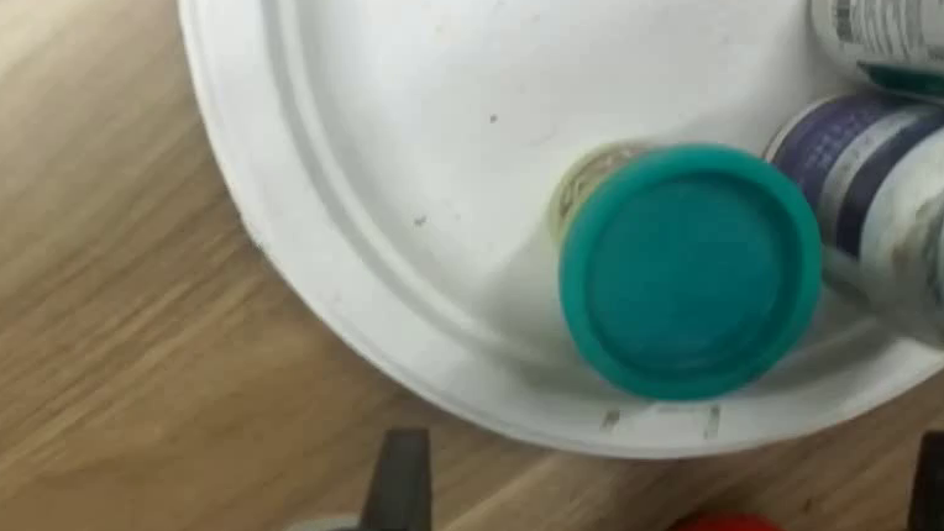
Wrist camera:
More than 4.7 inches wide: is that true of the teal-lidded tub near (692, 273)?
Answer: no
